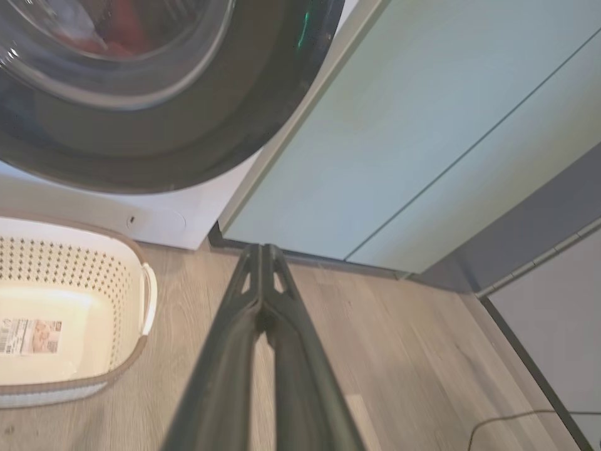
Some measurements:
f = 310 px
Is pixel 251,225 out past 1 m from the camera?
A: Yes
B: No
B
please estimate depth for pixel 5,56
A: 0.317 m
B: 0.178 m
A
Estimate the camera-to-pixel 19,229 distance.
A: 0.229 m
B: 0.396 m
B
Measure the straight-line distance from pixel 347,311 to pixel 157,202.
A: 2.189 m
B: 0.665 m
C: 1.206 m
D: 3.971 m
B
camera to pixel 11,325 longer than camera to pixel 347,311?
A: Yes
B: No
B
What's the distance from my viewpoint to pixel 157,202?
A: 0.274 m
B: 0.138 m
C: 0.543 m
C
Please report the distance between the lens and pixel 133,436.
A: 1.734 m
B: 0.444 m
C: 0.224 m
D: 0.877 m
B
